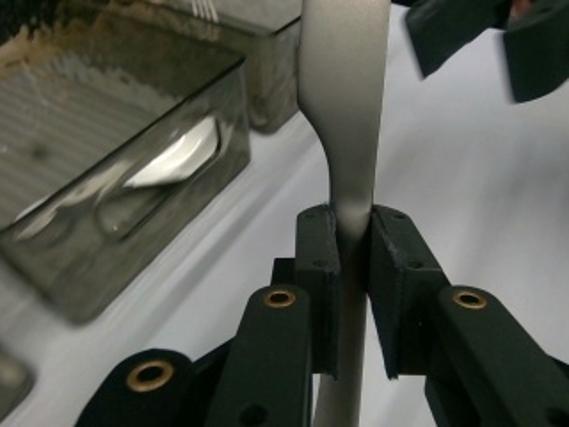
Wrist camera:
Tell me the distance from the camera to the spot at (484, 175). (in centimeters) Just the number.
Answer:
26.7
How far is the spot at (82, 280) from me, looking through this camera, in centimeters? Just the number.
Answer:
18.3
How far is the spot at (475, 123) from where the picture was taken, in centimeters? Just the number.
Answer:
30.5
